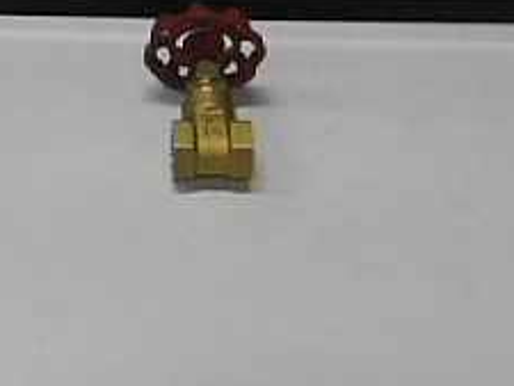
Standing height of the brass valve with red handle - 42mm.
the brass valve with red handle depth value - 481mm.
